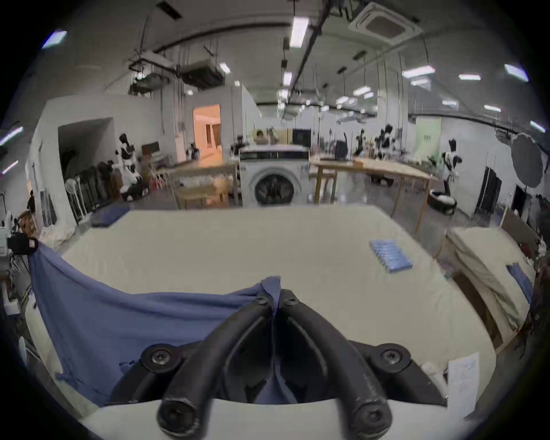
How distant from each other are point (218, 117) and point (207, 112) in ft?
1.77

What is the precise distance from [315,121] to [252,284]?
8073mm

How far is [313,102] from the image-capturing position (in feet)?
20.31

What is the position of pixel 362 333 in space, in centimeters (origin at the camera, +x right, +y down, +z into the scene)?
(21.3, 27.6, 29.4)

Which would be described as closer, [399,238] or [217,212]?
[399,238]

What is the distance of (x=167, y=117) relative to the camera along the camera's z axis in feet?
14.03

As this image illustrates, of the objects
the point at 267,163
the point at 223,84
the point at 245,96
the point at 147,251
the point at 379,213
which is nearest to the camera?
the point at 147,251

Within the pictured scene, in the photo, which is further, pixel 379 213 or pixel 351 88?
pixel 351 88

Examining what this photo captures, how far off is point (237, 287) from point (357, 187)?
3848mm

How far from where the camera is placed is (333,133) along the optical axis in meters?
6.74

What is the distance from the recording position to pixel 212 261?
53.7cm

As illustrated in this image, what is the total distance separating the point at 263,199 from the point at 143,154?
4.95 metres

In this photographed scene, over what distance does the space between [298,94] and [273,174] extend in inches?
284.31

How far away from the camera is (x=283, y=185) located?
4.684 feet

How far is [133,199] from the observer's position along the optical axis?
2.75m

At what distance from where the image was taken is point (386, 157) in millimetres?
3255

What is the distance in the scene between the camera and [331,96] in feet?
19.48

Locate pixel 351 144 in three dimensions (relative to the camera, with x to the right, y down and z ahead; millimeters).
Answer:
(3512, -3460, 6465)

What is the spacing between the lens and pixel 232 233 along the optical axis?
695mm

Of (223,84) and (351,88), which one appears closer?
(223,84)

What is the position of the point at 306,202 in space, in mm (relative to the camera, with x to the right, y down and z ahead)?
(286, -162, 1476)

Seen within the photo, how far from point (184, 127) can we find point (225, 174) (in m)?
5.67

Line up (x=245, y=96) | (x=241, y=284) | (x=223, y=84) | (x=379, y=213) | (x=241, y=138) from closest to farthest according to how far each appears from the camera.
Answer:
(x=241, y=284) → (x=379, y=213) → (x=241, y=138) → (x=223, y=84) → (x=245, y=96)
